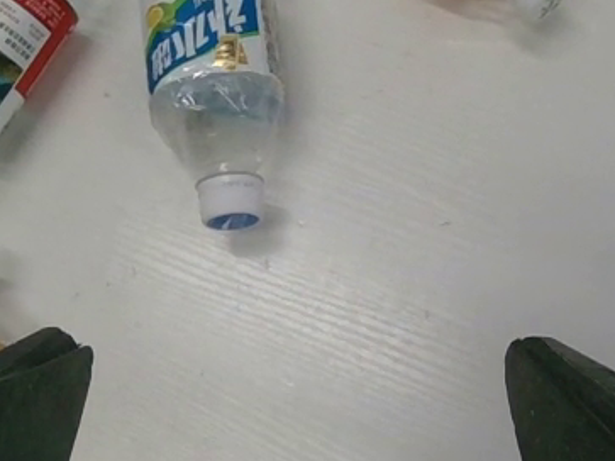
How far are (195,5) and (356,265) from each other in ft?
0.478

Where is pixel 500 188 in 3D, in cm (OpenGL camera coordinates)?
(9.7, 2.1, -36.9)

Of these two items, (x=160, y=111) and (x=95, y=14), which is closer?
(x=160, y=111)

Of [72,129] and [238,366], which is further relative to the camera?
[72,129]

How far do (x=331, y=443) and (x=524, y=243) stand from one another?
13.5 centimetres

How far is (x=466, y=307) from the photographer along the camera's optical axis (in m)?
0.354

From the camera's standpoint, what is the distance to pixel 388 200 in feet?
1.226

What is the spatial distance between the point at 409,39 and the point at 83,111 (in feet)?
0.601

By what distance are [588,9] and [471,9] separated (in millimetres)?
61

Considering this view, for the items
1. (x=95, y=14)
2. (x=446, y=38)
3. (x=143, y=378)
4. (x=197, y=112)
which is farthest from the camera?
(x=95, y=14)

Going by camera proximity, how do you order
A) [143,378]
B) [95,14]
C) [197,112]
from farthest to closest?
1. [95,14]
2. [143,378]
3. [197,112]

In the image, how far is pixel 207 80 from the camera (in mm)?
335

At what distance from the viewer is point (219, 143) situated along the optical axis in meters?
0.344

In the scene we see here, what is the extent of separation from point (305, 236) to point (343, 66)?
0.097m

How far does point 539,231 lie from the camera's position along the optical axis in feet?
1.183

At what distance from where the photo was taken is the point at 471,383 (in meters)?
0.343

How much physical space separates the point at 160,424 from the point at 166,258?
0.275 feet

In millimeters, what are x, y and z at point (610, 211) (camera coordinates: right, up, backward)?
(149, 9, -359)

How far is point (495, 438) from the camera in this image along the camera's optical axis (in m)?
0.334

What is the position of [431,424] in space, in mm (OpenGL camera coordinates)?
(58, -91, -340)

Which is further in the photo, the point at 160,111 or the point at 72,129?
the point at 72,129

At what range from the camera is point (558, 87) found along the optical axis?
1.251 ft

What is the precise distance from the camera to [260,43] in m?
0.344
